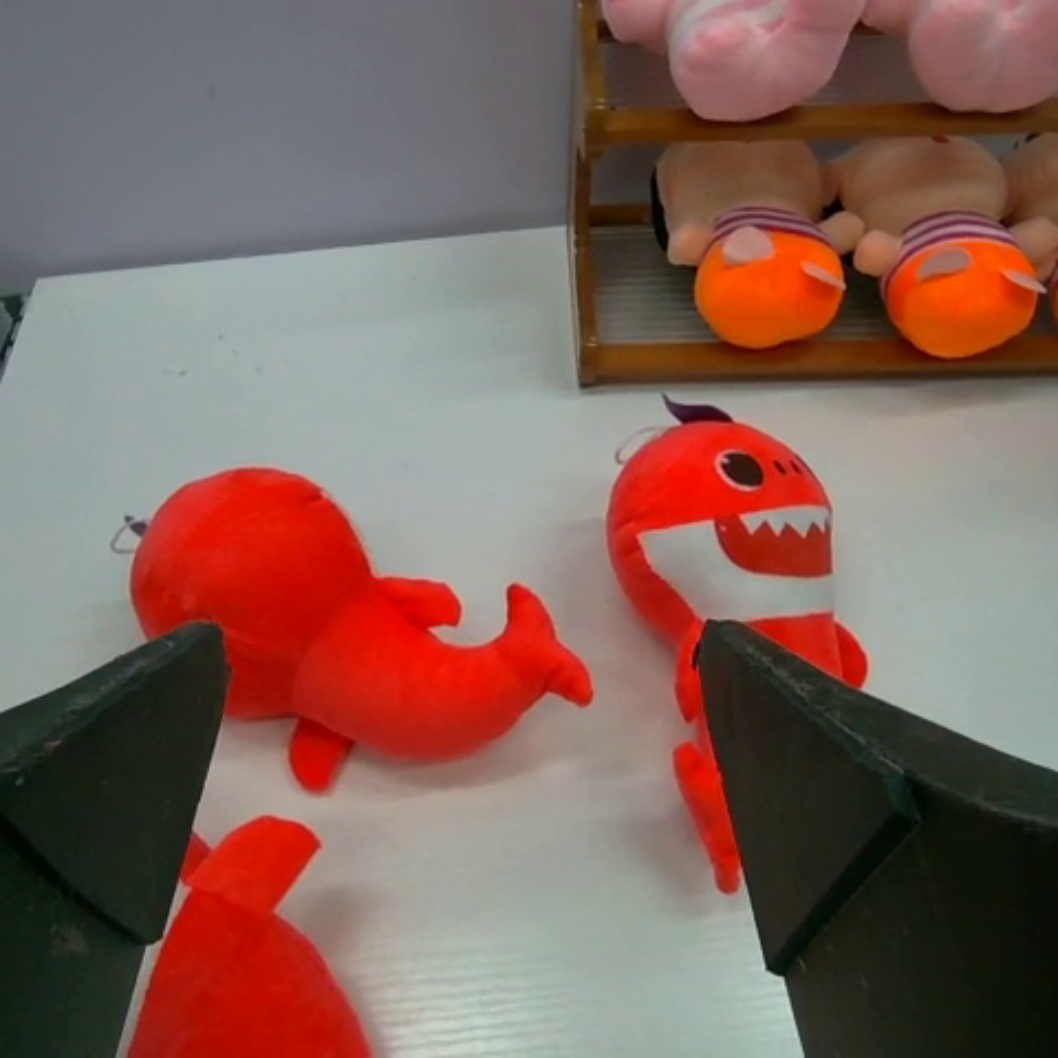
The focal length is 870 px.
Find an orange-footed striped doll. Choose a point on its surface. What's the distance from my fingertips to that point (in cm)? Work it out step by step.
Where the fingertips would meet: at (461, 635), depth: about 14.9 cm
Orange-footed striped doll: at (962, 276), depth: about 48.3 cm
Forward = object depth - fingertip depth = 48.3 - 14.9 = 33.4 cm
Right of the fingertips: about 26.9 cm
Down from the fingertips: about -16.6 cm
Total distance = sqrt(forward^2 + right^2 + down^2) = sqrt(33.4^2 + 26.9^2 + (-16.6)^2) = 46.0 cm
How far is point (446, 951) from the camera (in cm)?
36.7
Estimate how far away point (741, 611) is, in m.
0.382
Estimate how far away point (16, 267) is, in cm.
66.9
